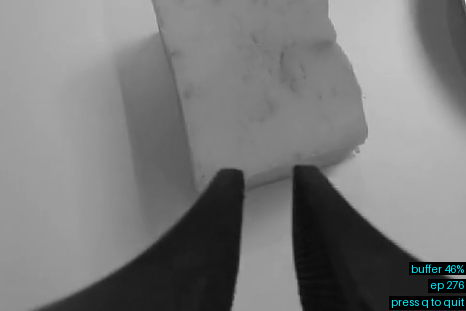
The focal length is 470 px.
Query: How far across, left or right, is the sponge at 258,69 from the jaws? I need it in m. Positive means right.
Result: -0.005
